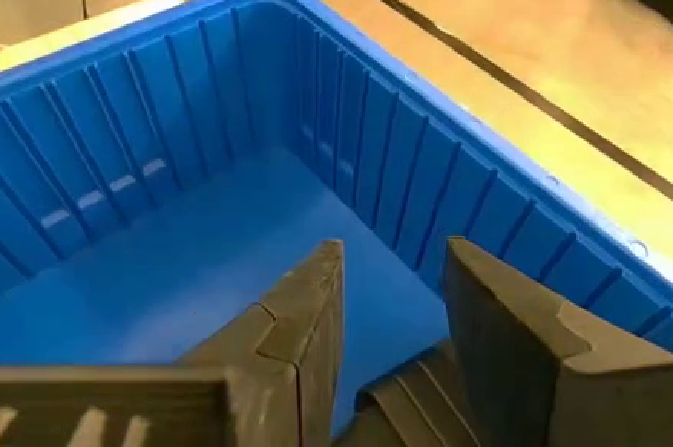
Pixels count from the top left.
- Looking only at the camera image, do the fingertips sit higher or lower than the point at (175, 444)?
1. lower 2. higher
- 2
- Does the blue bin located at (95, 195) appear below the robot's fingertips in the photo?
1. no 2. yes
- 1
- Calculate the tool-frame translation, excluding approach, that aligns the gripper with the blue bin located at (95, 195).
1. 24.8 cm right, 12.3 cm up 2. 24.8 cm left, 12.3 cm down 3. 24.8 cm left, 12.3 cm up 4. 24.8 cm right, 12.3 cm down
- 2
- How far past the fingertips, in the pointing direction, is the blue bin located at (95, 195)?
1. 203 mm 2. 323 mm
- 2
